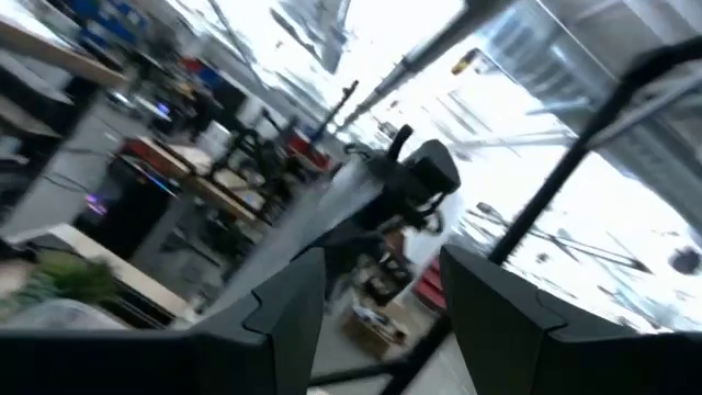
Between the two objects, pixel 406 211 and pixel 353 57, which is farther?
pixel 353 57

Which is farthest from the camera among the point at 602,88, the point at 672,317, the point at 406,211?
the point at 672,317

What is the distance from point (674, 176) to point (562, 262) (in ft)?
4.315

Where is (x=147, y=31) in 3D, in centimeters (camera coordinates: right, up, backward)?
(-266.3, 219.1, -454.6)

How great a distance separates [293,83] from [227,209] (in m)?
3.322

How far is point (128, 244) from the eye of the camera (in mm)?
2271

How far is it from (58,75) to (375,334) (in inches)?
128.11

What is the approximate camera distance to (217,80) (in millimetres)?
4728

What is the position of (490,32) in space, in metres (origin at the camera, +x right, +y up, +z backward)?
(1.285, 1.573, -3.297)

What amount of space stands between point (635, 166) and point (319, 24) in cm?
381.8

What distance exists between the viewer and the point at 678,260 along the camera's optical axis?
3.561m

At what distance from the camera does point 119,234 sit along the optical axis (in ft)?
7.455

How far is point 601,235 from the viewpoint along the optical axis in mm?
3761

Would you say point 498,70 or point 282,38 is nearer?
point 498,70

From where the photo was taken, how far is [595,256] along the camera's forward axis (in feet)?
12.481

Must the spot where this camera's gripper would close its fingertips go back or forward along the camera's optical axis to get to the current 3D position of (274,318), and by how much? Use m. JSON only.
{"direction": "back", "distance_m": 0.048}

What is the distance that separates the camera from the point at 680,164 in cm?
306.3

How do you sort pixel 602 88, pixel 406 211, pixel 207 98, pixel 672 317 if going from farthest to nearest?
pixel 207 98 > pixel 672 317 > pixel 602 88 > pixel 406 211

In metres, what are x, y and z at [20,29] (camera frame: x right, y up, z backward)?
(-0.990, 0.510, -1.048)

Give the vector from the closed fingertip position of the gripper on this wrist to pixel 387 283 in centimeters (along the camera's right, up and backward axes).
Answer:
(2.4, -6.3, -24.0)

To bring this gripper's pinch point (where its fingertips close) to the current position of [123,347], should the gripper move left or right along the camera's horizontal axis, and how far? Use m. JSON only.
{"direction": "left", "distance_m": 0.032}

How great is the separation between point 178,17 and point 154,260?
3.846 metres

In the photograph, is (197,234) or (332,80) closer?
(197,234)

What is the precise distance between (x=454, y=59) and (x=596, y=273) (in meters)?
2.778

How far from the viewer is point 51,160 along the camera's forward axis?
5.236 ft

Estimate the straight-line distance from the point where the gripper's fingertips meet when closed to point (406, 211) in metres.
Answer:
0.268

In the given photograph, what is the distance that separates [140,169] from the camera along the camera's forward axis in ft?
7.521
